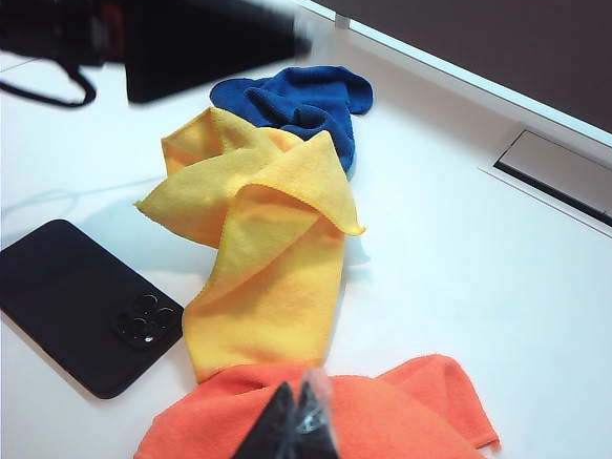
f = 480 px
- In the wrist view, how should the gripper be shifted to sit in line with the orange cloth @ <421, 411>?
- Roughly 5.5 cm to the right and 18.1 cm down.
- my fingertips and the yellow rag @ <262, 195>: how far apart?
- 25.5 cm, roughly.
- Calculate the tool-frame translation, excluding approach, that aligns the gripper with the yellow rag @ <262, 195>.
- The in-plane displacement from the gripper axis to the yellow rag @ <262, 195> amounts to 5.3 cm to the left and 9.1 cm down.
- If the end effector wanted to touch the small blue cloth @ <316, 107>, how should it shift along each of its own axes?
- The TCP reaches the small blue cloth @ <316, 107> after a tool-frame translation of 2.6 cm to the left, 9.0 cm down and 41.2 cm forward.
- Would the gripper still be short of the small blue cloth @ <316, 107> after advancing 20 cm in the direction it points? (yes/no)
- Yes
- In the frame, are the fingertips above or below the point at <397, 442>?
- In the frame, the fingertips are above the point at <397, 442>.
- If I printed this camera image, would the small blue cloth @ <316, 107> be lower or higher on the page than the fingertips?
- The small blue cloth @ <316, 107> is higher in the camera image.
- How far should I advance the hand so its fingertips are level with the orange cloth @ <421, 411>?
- 12.5 cm along the approach axis.
